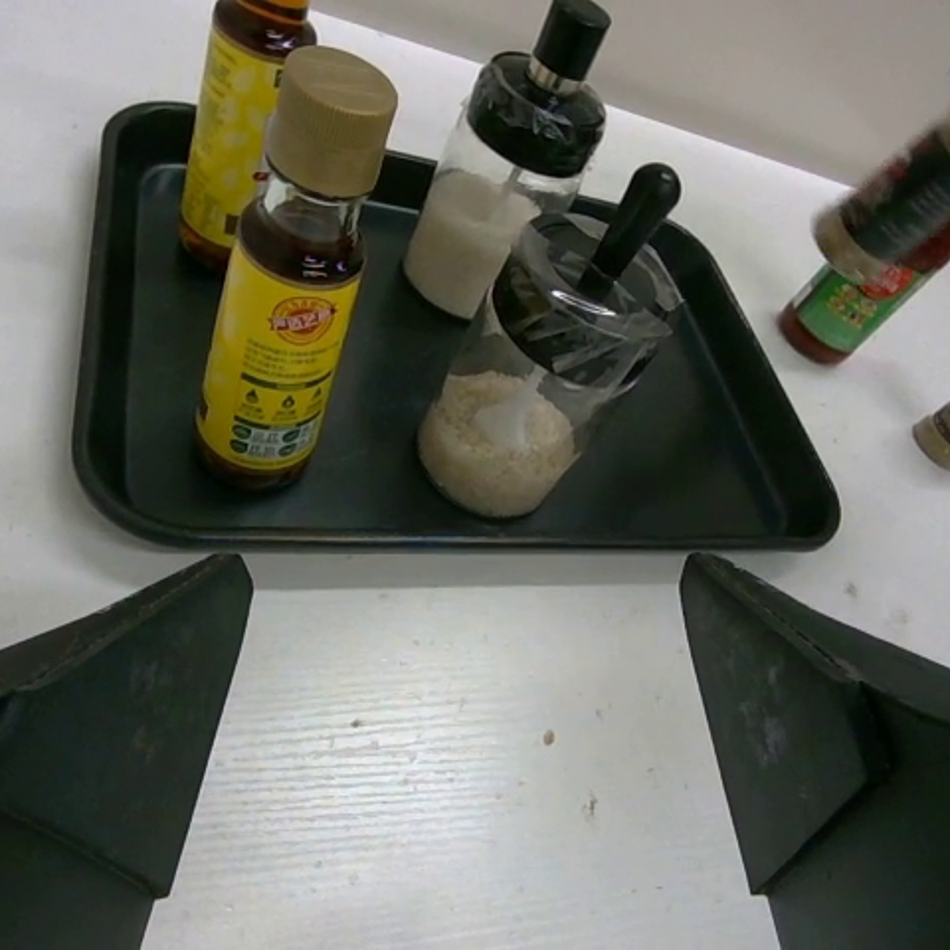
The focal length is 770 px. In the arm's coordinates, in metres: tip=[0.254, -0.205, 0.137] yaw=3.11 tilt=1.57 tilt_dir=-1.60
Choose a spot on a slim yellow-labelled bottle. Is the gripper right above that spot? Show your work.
Slim yellow-labelled bottle: at (291, 285)
Where the gripper would land: (307, 776)
Offset right in the image ≈ -0.043 m
Offset up in the image ≈ 0.099 m
Image right, in the arm's axes = (cos(yaw), sin(yaw)) = (cos(3.11), sin(3.11)) = (-1.000, 0.032)
Image up, in the arm's axes = (-sin(yaw), cos(yaw)) = (-0.032, -1.000)
Move = offset right × image right + offset up × image up = -0.043 × (-1.000, 0.032) + 0.099 × (-0.032, -1.000) = (0.040, -0.100) m
Goal = tip + move = (0.254, -0.205) + (0.040, -0.100) = (0.294, -0.305) m
Distance to move = √(0.040² + (-0.100)²) = 0.108 m
Lined up (within 0.02 m)? 0.108 ≥ 0.02, so no
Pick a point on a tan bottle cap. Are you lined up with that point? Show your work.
Tan bottle cap: at (335, 103)
Where the gripper would land: (307, 776)
Offset right in the image ≈ -0.045 m, after correcting for the viewing angle (in raw pixels, the point is right of the landing spot)
Offset up in the image ≈ 0.101 m
Image right, in the arm's axes = (cos(yaw), sin(yaw)) = (cos(3.11), sin(3.11)) = (-1.000, 0.032)
Image up, in the arm's axes = (-sin(yaw), cos(yaw)) = (-0.032, -1.000)
Move = offset right × image right + offset up × image up = -0.045 × (-1.000, 0.032) + 0.101 × (-0.032, -1.000) = (0.042, -0.102) m
Goal = tip + move = (0.254, -0.205) + (0.042, -0.102) = (0.296, -0.307) m
Distance to move = √(0.042² + (-0.102)²) = 0.110 m
Lined up (within 0.02 m)? 0.110 ≥ 0.02, so no
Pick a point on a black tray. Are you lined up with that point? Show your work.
Black tray: at (705, 460)
Where the gripper would land: (307, 776)
Offset right in the image ≈ 0.179 m
Offset up in the image ≈ 0.183 m
Image right, in the arm's axes = (cos(yaw), sin(yaw)) = (cos(3.11), sin(3.11)) = (-1.000, 0.032)
Image up, in the arm's axes = (-sin(yaw), cos(yaw)) = (-0.032, -1.000)
Move = offset right × image right + offset up × image up = 0.179 × (-1.000, 0.032) + 0.183 × (-0.032, -1.000) = (-0.185, -0.177) m
Goal = tip + move = (0.254, -0.205) + (-0.185, -0.177) = (0.069, -0.382) m
Distance to move = √((-0.185)² + (-0.177)²) = 0.256 m
Lined up (within 0.02 m)? 0.256 ≥ 0.02, so no
